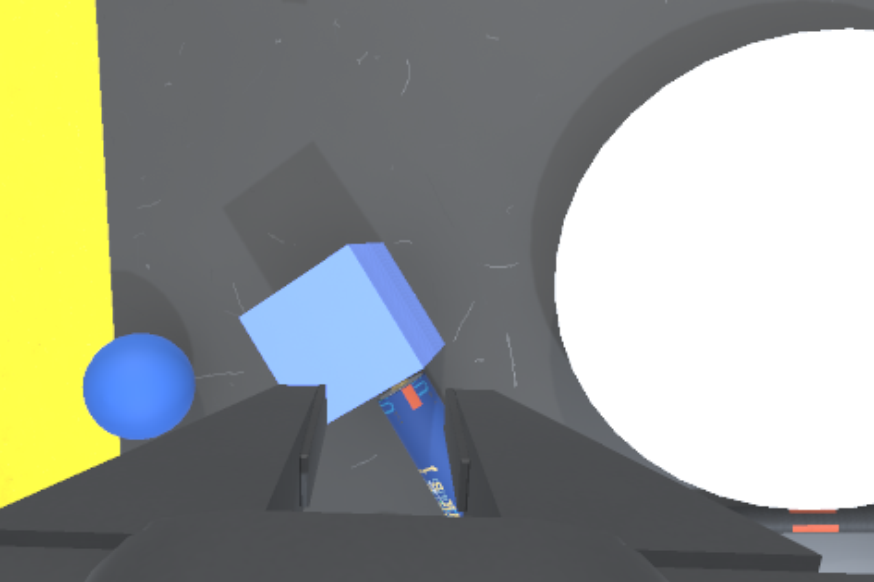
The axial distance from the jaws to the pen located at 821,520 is 9 cm.
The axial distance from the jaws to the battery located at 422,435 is 11 cm.
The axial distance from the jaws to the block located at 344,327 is 10 cm.
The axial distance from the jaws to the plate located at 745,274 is 11 cm.
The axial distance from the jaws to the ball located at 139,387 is 12 cm.
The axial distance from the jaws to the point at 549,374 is 12 cm.
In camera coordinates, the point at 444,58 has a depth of 24 cm.
